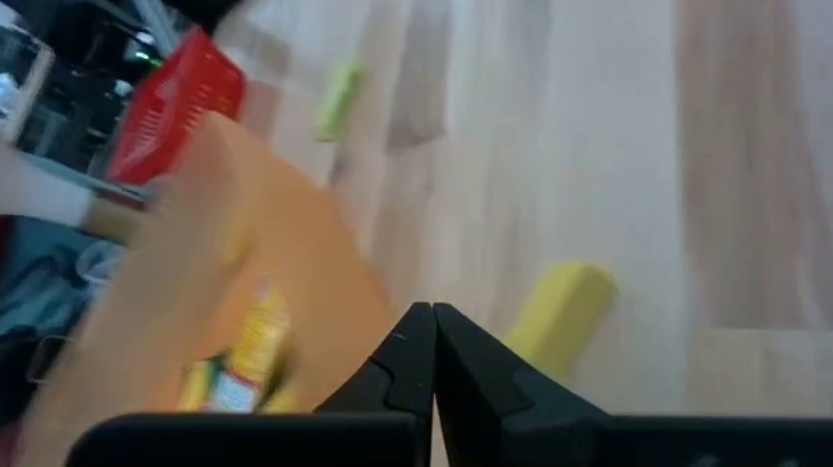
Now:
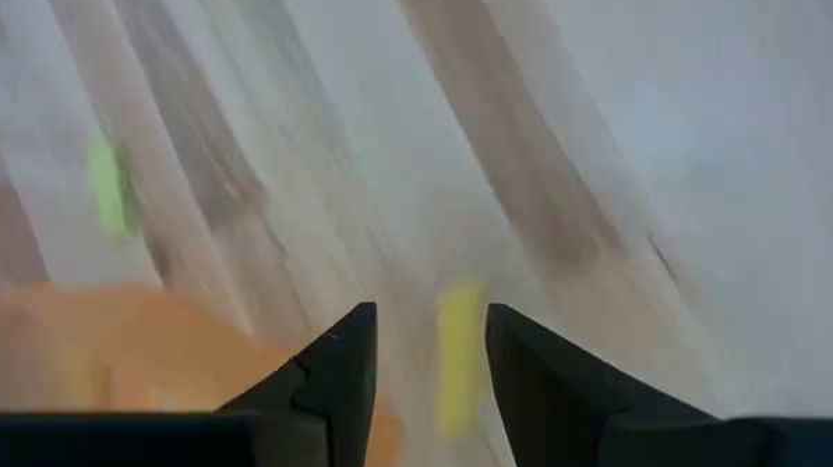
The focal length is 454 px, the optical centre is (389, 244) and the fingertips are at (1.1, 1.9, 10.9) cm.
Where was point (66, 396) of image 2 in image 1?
[223, 243]
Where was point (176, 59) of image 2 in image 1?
[436, 8]
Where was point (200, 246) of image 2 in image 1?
[370, 163]
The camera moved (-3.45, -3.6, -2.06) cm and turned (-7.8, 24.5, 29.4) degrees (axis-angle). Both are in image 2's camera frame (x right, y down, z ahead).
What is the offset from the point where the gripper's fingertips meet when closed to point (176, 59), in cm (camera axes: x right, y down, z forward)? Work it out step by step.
Match in image 1: (436, 8)
Lens distortion: small
Without the rotation = (436, 8) rotated by (7.8, -24.5, -29.4) degrees = (68, -45)
Disparity in x = 68 − 176 = -108 px
Pixels from centre = 68 − 389 = -321 px
Depth = (focal length × move right − pixels from centre × move ahead) / disparity = (454 × (-3.45) − (-321) × (-2.06)) / (-108) = (-1566.3 − 661.26) / (-108) = -2227.56 / (-108) = 20.6 cm
Right of the camera ≈ -9.8 cm
Down from the camera ≈ -8.5 cm
From the fingertips = (right, down, depth) − fingertips = (-9.8, -8.5, 20.6) − (1.1, 1.9, 10.9) = (-10.9, -10.4, 9.7) cm
Is that point where the fingertips would close? no
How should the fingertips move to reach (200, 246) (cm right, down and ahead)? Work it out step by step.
Match in image 1: (370, 163)
Lens distortion: small
Without the rotation = (370, 163) rotated by (7.8, -24.5, -29.4) degrees = (99, 162)
Disparity in x = 99 − 200 = -101 px
Pixels from centre = 99 − 389 = -290 px
Depth = (focal length × move right − pixels from centre × move ahead) / disparity = (454 × (-3.45) − (-290) × (-2.06)) / (-101) = (-1566.3 − 597.4) / (-101) = -2163.7 / (-101) = 21.4 cm
Right of the camera = (x − centre x) × depth / focal length = (200 − 389) × 21.4 / 454 = -8.9 cm
Down from the camera = (y − centre y) × depth / focal length = (246 − 244) × 21.4 / 454 = 0.1 cm
From the fingertips = (right, down, depth) − fingertips = (-8.9, 0.1, 21.4) − (1.1, 1.9, 10.9) = (-10.0, -1.8, 10.5) cm
Is that point where the fingertips would close? no
